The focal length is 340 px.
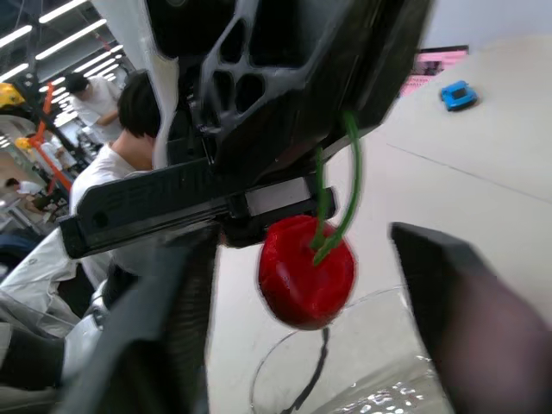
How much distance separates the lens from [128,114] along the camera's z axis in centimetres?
89.0

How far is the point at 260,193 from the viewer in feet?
0.336

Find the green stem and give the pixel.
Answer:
[357,175]

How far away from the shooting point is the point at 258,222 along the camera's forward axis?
0.350ft

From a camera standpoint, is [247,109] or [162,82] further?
[162,82]

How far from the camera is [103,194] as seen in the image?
89 mm

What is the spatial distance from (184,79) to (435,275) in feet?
0.307

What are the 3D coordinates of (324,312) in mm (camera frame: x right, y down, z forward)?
(11, 25, 82)

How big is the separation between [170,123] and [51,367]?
0.260 m

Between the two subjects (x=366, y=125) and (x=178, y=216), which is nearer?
(x=366, y=125)

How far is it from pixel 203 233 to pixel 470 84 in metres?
0.666

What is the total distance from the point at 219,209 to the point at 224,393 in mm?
316

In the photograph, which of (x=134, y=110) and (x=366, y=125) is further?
(x=134, y=110)

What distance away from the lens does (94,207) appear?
0.089 meters

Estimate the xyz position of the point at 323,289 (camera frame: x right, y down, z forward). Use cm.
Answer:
(1.1, 2.0, 8.3)

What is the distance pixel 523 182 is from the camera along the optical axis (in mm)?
364

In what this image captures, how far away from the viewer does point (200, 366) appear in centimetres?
7.3

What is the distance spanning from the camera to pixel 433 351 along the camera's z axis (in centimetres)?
8.1
